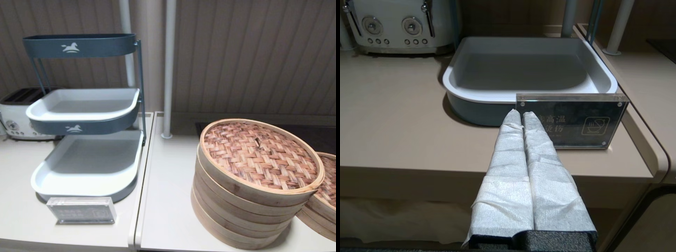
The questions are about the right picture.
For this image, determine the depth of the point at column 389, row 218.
about 46.8 centimeters

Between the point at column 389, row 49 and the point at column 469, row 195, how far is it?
about 48.5 centimeters

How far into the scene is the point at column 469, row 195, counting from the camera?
about 36.0 centimeters

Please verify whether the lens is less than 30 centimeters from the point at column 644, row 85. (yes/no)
no

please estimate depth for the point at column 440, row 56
about 61.9 centimeters

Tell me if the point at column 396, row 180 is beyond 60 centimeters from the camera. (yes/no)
no

